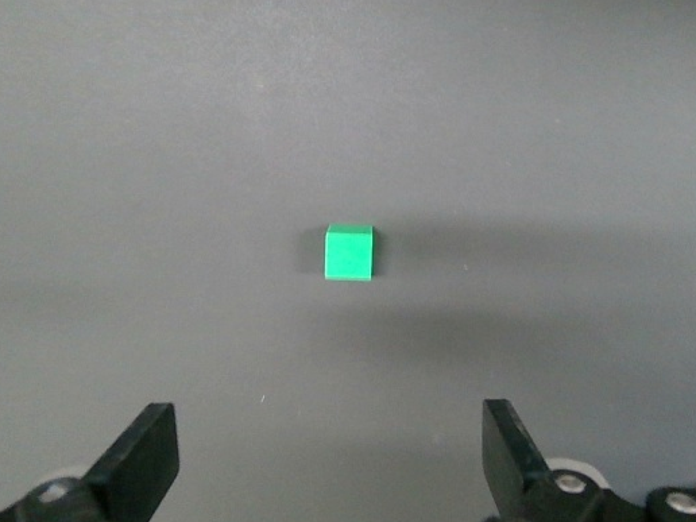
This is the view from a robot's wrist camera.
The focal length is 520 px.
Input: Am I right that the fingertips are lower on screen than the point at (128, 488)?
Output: no
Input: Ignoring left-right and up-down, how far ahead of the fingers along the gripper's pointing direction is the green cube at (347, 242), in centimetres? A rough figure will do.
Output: 24 cm
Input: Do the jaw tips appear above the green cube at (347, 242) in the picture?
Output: no
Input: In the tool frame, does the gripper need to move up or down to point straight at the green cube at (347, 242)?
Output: up
